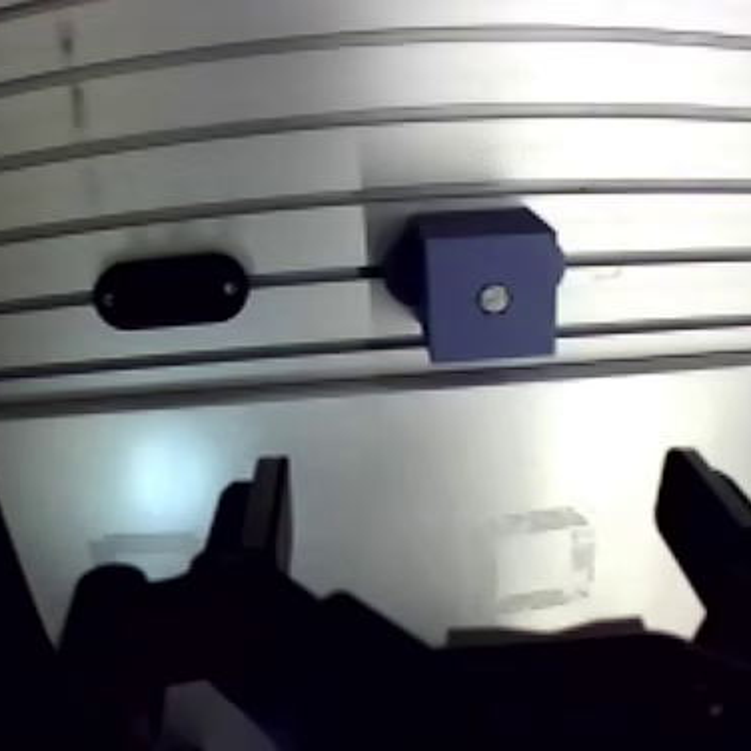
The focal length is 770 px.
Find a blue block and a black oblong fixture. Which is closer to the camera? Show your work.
Blue block: pixel (476, 258), depth ≈ 41.7 cm
Black oblong fixture: pixel (178, 290), depth ≈ 48.2 cm
Depths: 41.7 < 48.2
Answer: blue block
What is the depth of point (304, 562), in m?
0.574
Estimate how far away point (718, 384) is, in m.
0.513
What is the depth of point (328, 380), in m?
0.525
